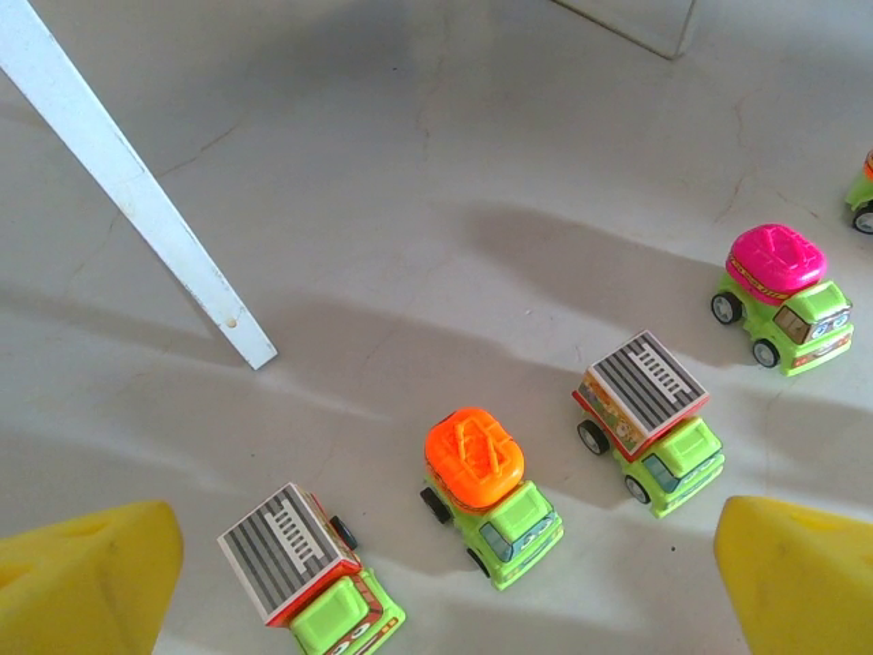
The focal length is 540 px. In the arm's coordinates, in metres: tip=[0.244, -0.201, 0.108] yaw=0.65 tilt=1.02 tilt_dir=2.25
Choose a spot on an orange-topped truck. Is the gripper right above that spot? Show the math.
Orange-topped truck: pixel (478, 490)
Going straight down, the gripper lands at: (460, 592)
Offset right in the image ≈ 0.006 m
Offset up in the image ≈ 0.023 m
Image right, in the arm's axes = (cos(yaw), sin(yaw)) = (cos(0.65), sin(0.65)) = (0.796, 0.605)
Image up, in the arm's axes = (-sin(yaw), cos(yaw)) = (-0.605, 0.796)
Move = offset right × image right + offset up × image up = 0.006 × (0.796, 0.605) + 0.023 × (-0.605, 0.796) = (-0.009, 0.022) m
Goal = tip + move = (0.244, -0.201) + (-0.009, 0.022) = (0.235, -0.179) m
Distance to move = √((-0.009)² + 0.022²) = 0.024 m
Lined up (within 0.02 m)? 0.024 ≥ 0.02, so no
